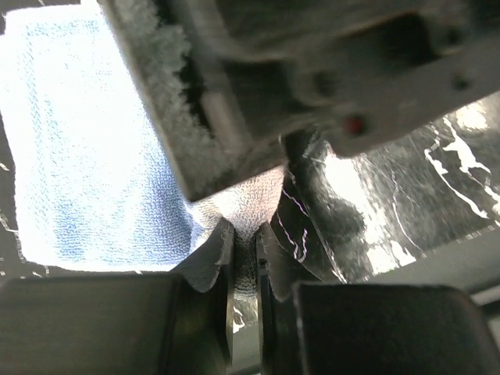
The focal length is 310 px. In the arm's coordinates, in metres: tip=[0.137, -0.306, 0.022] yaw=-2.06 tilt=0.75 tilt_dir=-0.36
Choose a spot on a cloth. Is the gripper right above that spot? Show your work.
Cloth: pixel (101, 206)
Spot straight below the gripper: (247, 229)
Gap right in the image ≈ -0.075 m
Gap up in the image ≈ 0.010 m
Image right, in the arm's axes = (cos(yaw), sin(yaw)) = (cos(-2.06), sin(-2.06)) = (-0.470, -0.883)
Image up, in the arm's axes = (-sin(yaw), cos(yaw)) = (0.883, -0.470)
Move = gap right × image right + gap up × image up = -0.075 × (-0.470, -0.883) + 0.010 × (0.883, -0.470) = (0.044, 0.062) m
Goal = tip + move = (0.137, -0.306) + (0.044, 0.062) = (0.181, -0.244) m
Length of the move = √(0.044² + 0.062²) = 0.076 m
Lined up (within 0.02 m)? 0.076 ≥ 0.02, so no
